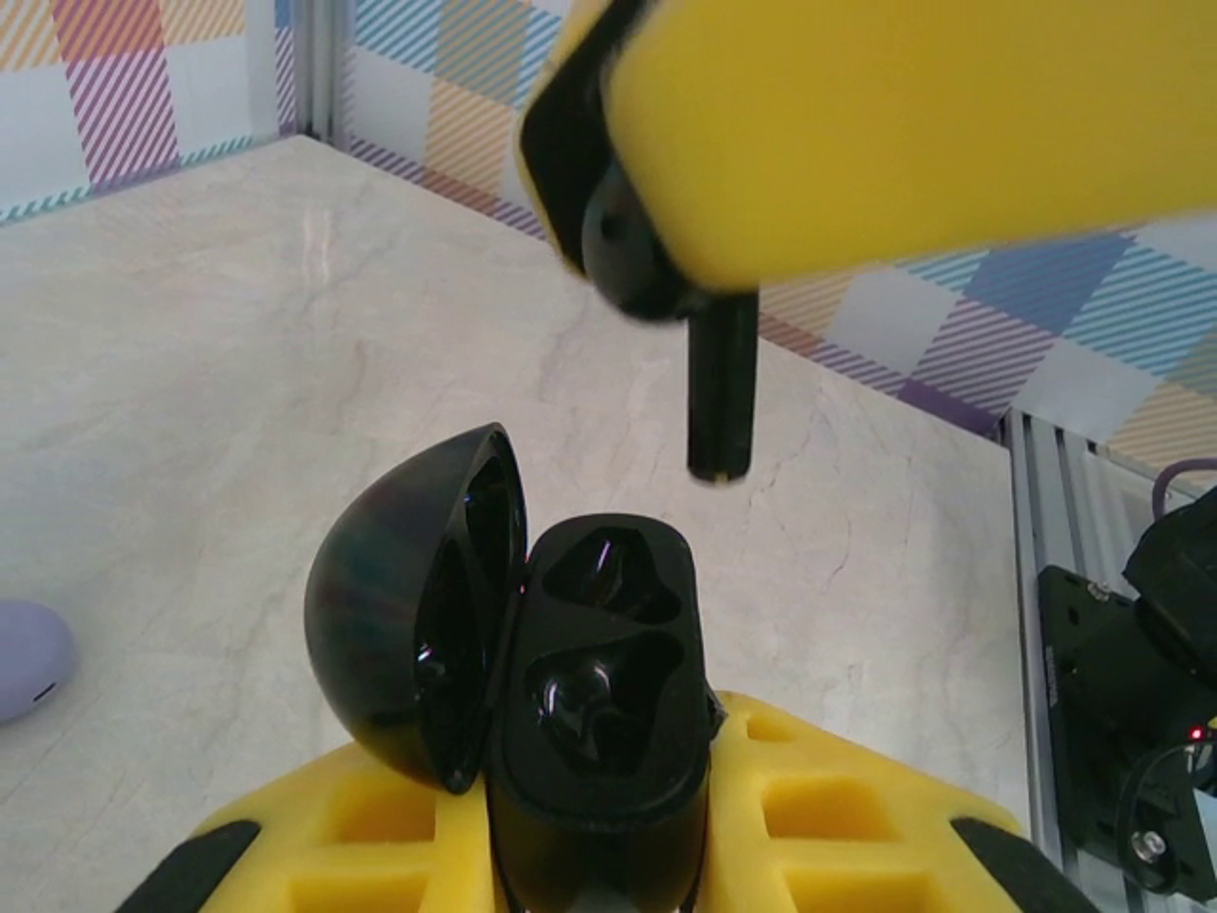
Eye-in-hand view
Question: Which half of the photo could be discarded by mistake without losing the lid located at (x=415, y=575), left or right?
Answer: right

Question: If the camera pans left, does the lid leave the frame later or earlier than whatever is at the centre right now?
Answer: later

